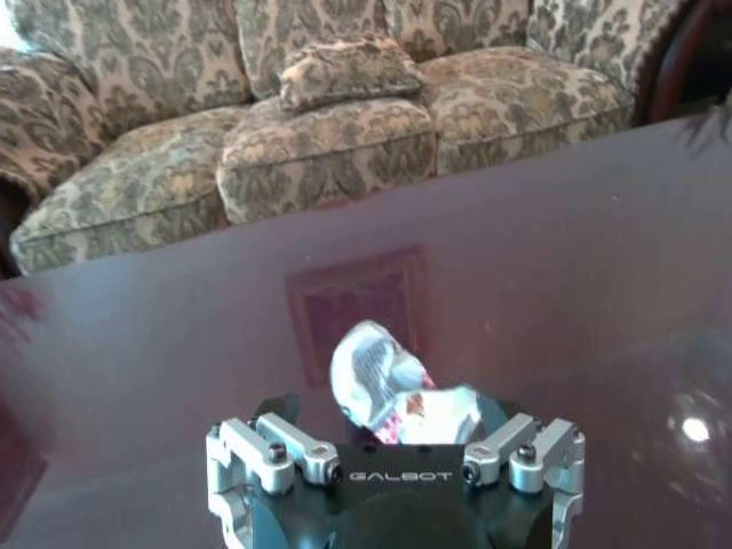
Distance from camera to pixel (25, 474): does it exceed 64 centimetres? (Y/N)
N

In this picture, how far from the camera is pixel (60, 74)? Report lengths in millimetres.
approx. 1259 millimetres

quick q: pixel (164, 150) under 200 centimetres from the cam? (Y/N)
Y

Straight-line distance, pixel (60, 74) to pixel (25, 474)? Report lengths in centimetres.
approx. 135.7 centimetres

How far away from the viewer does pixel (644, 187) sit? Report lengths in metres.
approx. 0.512 metres

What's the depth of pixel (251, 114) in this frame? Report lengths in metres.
approx. 1.223 metres

